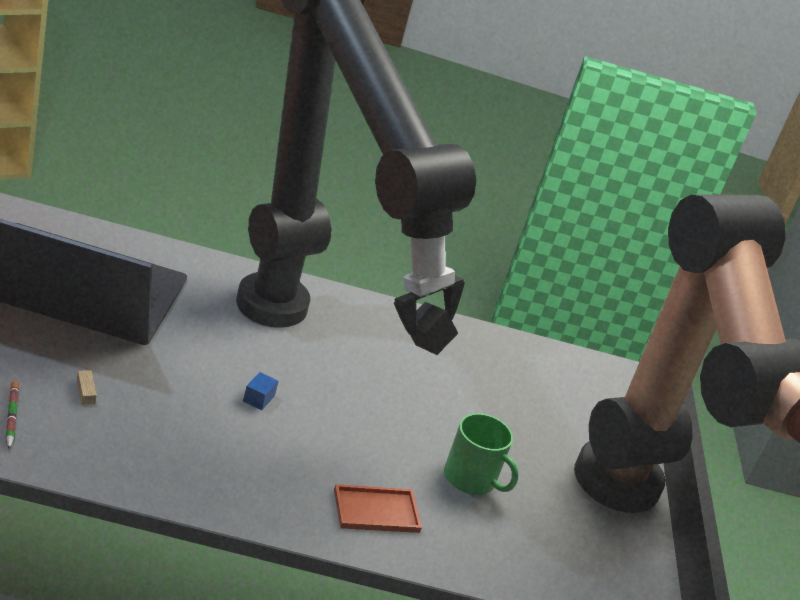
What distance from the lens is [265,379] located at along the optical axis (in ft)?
6.169

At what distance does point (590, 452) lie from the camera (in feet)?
6.316

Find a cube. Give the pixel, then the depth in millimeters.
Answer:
[433, 328], 1723 millimeters

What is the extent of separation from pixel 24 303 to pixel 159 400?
0.921 ft

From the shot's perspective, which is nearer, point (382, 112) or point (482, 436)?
point (382, 112)

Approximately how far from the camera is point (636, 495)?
6.122ft

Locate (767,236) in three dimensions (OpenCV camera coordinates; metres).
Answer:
(0.495, -0.086, 1.659)

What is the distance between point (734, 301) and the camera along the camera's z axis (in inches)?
63.17

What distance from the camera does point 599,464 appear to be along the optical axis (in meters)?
1.906

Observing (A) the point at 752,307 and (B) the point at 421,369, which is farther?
(B) the point at 421,369

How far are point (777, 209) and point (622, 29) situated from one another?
3.383m

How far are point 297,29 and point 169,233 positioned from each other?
1.765 m

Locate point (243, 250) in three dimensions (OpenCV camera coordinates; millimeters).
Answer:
(-450, -142, 3538)

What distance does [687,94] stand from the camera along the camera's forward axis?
289.5 cm

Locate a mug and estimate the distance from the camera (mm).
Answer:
(477, 461), 1794 mm

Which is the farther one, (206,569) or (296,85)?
(206,569)

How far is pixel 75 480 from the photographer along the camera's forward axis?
1.653 metres

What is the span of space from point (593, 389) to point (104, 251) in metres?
0.871

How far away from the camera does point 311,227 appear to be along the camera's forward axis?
1981 mm
